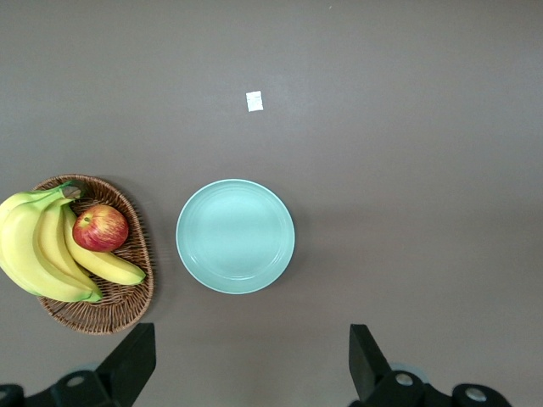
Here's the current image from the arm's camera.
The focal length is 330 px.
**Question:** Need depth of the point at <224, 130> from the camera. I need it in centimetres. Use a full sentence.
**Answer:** The point at <224, 130> has a depth from the camera of 54 centimetres.

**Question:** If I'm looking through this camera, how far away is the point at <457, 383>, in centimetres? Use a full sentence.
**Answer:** The depth of the point at <457, 383> is 62 centimetres.

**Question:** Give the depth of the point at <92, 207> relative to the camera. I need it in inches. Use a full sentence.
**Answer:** Relative to the camera, the point at <92, 207> sits at a depth of 20 inches.

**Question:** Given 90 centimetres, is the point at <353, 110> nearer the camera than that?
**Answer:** Yes

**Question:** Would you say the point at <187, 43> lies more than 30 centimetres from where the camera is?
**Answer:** Yes

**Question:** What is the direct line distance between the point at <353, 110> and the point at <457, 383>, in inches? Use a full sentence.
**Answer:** Between the point at <353, 110> and the point at <457, 383>, the distance is 22 inches.

